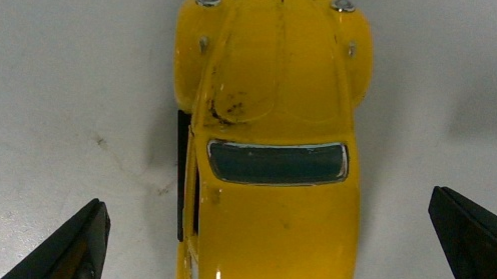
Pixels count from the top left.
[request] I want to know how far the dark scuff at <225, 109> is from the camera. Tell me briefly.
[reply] The camera is separated from the dark scuff at <225, 109> by 82 mm.
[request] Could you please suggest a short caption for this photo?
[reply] Worn toy seen from above
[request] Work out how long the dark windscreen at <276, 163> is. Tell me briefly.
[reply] The actual length of the dark windscreen at <276, 163> is close to 29 mm.
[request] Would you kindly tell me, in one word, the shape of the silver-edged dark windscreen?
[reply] Rectangular
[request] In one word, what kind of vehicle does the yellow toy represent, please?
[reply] Car
